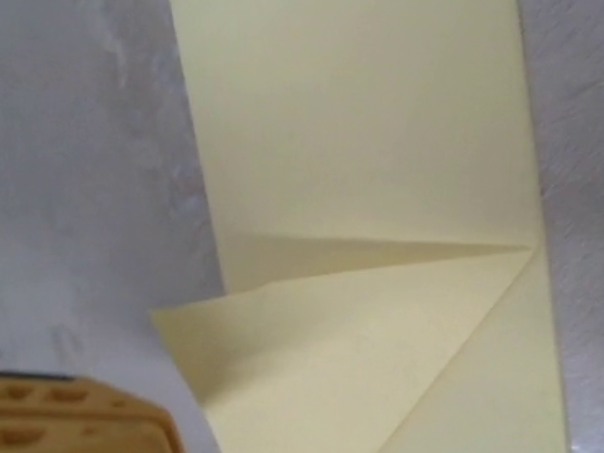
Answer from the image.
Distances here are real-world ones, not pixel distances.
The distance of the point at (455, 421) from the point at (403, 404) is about 0.6 in.
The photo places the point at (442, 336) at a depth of 5.4 in.
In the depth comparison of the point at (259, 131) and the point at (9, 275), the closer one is the point at (259, 131).
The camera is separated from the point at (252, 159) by 6.8 in.
